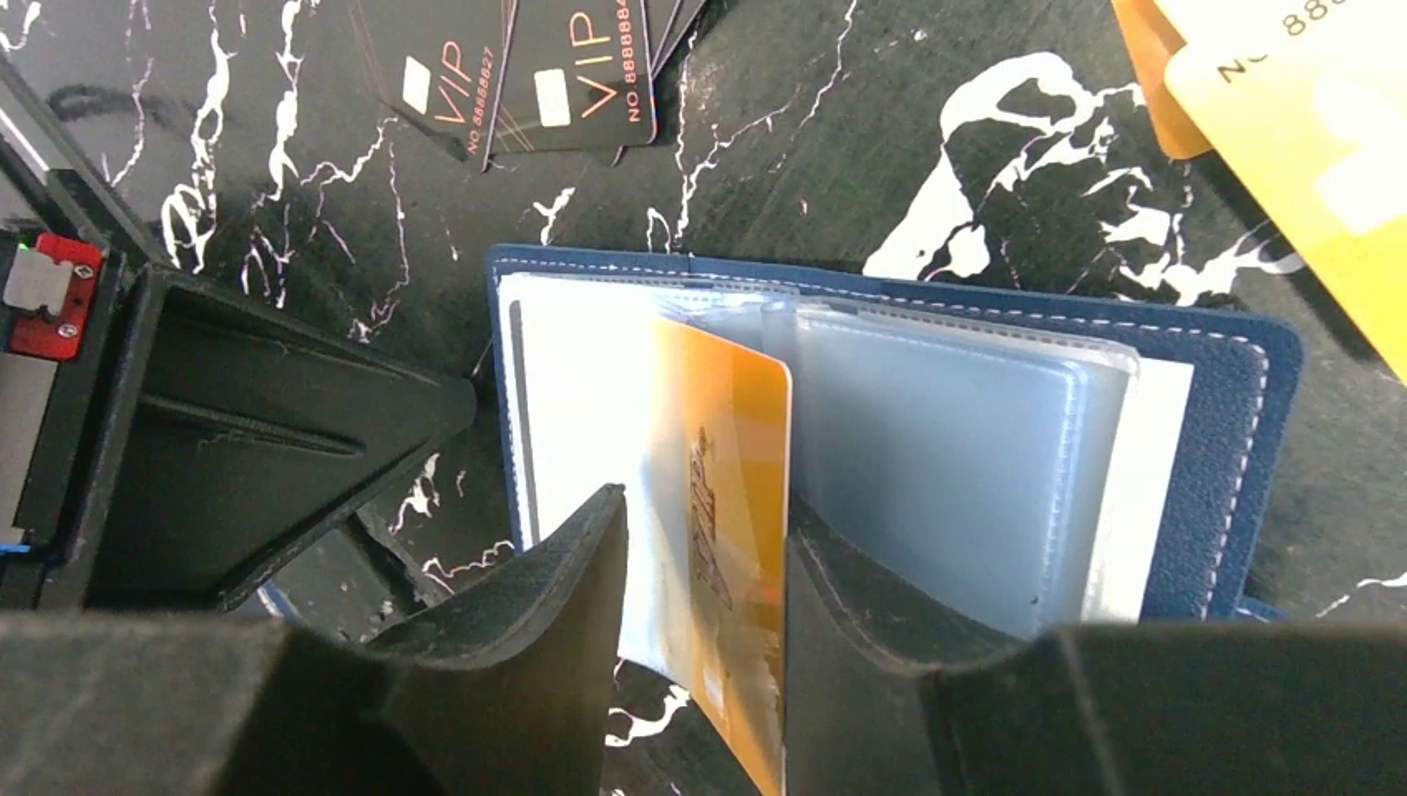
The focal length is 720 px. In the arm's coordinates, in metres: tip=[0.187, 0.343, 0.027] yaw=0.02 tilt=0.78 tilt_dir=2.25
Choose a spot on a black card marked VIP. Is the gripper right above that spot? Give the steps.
Black card marked VIP: at (578, 92)
Where the gripper would land: (695, 497)
Gap right in the image ≈ -0.032 m
Gap up in the image ≈ 0.082 m
Image right, in the arm's axes = (cos(yaw), sin(yaw)) = (cos(0.02), sin(0.02)) = (1.000, 0.020)
Image up, in the arm's axes = (-sin(yaw), cos(yaw)) = (-0.020, 1.000)
Move = gap right × image right + gap up × image up = -0.032 × (1.000, 0.020) + 0.082 × (-0.020, 1.000) = (-0.034, 0.081) m
Goal = tip + move = (0.187, 0.343) + (-0.034, 0.081) = (0.153, 0.424) m
Length of the move = √((-0.034)² + 0.081²) = 0.088 m
Lined up (within 0.02 m)? 0.088 ≥ 0.02, so no
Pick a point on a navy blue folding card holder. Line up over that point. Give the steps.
Navy blue folding card holder: at (1243, 349)
Where the gripper would land: (695, 497)
Gap right in the image ≈ 0.086 m
Gap up in the image ≈ 0.041 m
Image right, in the arm's axes = (cos(yaw), sin(yaw)) = (cos(0.02), sin(0.02)) = (1.000, 0.020)
Image up, in the arm's axes = (-sin(yaw), cos(yaw)) = (-0.020, 1.000)
Move = gap right × image right + gap up × image up = 0.086 × (1.000, 0.020) + 0.041 × (-0.020, 1.000) = (0.085, 0.043) m
Goal = tip + move = (0.187, 0.343) + (0.085, 0.043) = (0.272, 0.386) m
Length of the move = √(0.085² + 0.043²) = 0.095 m
Already lined up (within 0.02 m)? 0.095 ≥ 0.02, so no
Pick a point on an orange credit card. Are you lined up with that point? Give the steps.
Orange credit card: at (1291, 95)
Where the gripper would land: (695, 497)
Gap right in the image ≈ 0.085 m
Gap up in the image ≈ 0.072 m
Image right, in the arm's axes = (cos(yaw), sin(yaw)) = (cos(0.02), sin(0.02)) = (1.000, 0.020)
Image up, in the arm's axes = (-sin(yaw), cos(yaw)) = (-0.020, 1.000)
Move = gap right × image right + gap up × image up = 0.085 × (1.000, 0.020) + 0.072 × (-0.020, 1.000) = (0.084, 0.074) m
Goal = tip + move = (0.187, 0.343) + (0.084, 0.074) = (0.271, 0.417) m
Length of the move = √(0.084² + 0.074²) = 0.112 m
Lined up (within 0.02 m)? 0.112 ≥ 0.02, so no
